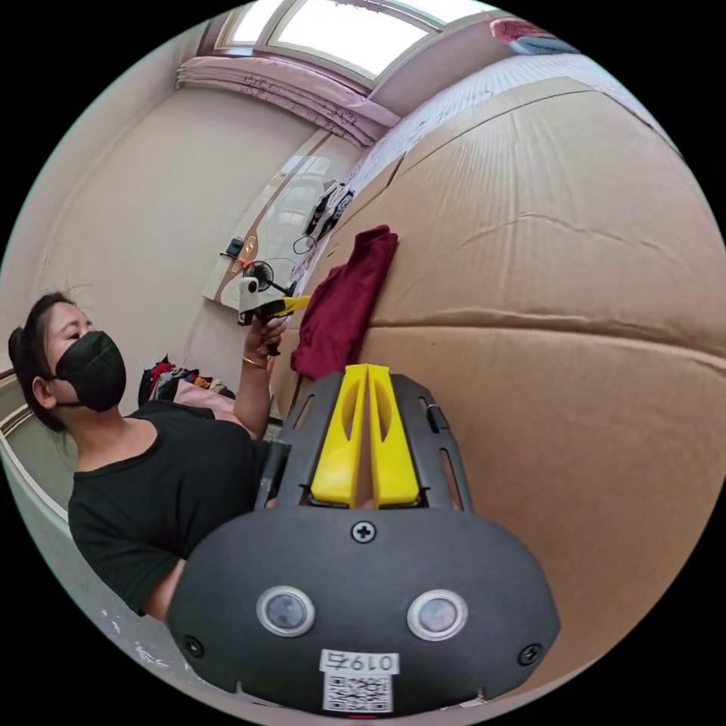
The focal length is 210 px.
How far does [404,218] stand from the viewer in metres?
0.390

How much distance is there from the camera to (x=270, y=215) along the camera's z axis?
1.609 metres

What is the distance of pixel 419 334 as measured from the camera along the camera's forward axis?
24.6 cm

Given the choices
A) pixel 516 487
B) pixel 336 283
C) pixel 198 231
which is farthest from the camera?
pixel 198 231

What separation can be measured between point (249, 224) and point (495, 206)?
2.216m

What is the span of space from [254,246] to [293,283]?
2.233 feet

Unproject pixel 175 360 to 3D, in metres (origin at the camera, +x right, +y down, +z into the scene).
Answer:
(-1.842, -0.097, 1.594)

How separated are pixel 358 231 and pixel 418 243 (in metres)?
0.479

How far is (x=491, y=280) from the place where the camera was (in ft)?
0.590

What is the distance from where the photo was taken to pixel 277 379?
2.804 ft

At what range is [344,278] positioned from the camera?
431mm

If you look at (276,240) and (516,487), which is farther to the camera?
(276,240)

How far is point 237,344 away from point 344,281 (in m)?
1.811

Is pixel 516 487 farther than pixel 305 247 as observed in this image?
No

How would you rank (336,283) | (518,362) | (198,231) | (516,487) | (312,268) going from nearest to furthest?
(516,487), (518,362), (336,283), (312,268), (198,231)

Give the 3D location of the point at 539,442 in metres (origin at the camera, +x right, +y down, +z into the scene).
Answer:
(0.119, 0.049, 0.110)

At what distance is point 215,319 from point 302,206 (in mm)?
1391

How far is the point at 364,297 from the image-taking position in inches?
14.03

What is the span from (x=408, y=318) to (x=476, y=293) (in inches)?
3.85

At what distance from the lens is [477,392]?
0.537ft

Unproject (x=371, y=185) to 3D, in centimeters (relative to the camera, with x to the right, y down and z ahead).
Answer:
(4.1, -94.5, 84.8)

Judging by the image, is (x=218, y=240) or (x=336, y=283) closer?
(x=336, y=283)

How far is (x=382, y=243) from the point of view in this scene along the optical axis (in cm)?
34.8
